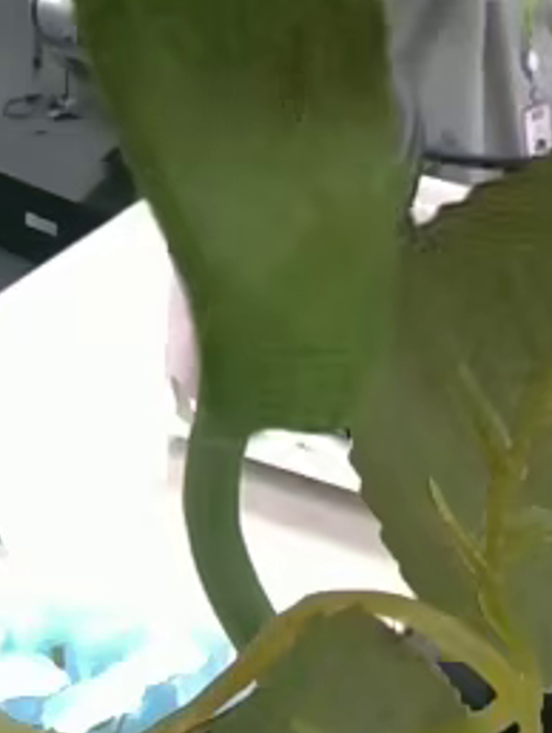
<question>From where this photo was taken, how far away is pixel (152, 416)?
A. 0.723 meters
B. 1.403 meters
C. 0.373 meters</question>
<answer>A</answer>
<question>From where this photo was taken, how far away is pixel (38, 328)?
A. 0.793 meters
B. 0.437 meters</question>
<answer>A</answer>
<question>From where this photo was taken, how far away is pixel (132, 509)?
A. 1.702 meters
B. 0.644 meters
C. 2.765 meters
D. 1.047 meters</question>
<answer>B</answer>
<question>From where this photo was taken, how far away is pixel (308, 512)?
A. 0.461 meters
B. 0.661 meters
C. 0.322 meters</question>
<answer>B</answer>
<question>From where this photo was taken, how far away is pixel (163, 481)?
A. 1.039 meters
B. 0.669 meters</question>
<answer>B</answer>
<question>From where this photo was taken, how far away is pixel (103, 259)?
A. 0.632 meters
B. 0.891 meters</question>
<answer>B</answer>
